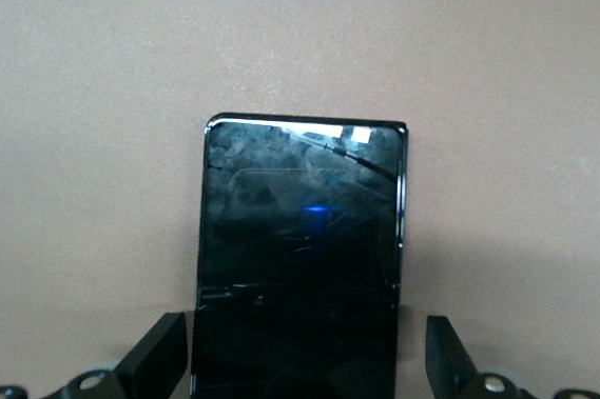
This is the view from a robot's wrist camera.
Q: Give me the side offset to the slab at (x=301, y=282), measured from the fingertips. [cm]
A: 0.2 centimetres to the left
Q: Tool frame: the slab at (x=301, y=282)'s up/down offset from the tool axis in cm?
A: 2.5 centimetres up
